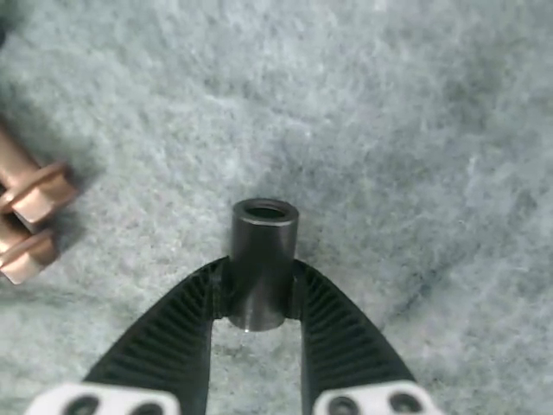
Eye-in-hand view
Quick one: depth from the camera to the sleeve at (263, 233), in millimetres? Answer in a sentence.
The sleeve at (263, 233) has a depth from the camera of 99 millimetres.

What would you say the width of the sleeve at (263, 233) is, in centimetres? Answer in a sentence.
The sleeve at (263, 233) is roughly 1.7 centimetres across.

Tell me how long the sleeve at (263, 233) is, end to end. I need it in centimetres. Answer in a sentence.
Taking its longest dimension, the sleeve at (263, 233) measures about 3.7 centimetres.

